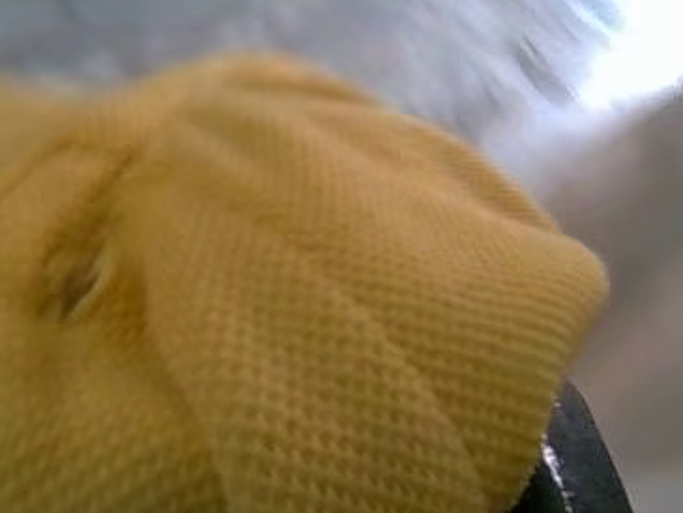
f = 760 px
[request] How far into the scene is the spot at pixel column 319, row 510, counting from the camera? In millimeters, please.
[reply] 54 millimeters
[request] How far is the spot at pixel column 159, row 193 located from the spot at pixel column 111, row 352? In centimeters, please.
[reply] 1.5 centimeters
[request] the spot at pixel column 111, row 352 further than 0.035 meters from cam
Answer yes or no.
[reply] Yes
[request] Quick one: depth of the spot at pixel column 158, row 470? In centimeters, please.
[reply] 5.6 centimeters
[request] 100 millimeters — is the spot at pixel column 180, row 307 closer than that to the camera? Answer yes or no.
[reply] Yes
